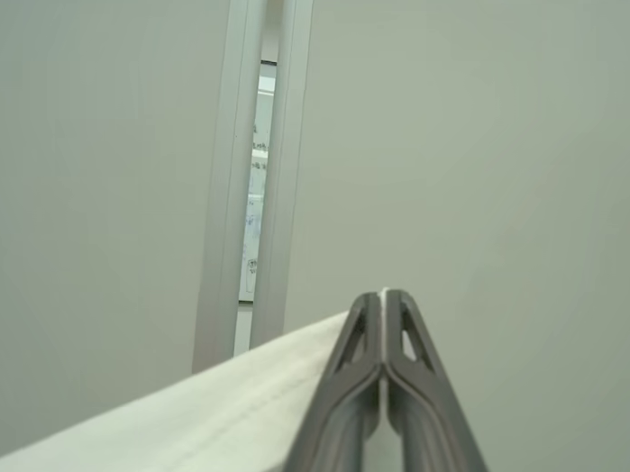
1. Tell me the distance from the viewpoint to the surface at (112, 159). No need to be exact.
Around 50 centimeters.
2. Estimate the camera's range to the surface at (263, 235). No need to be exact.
Around 49 centimeters.
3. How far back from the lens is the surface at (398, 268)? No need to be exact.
Around 49 centimeters.
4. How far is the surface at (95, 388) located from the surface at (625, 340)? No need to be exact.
Around 59 centimeters.
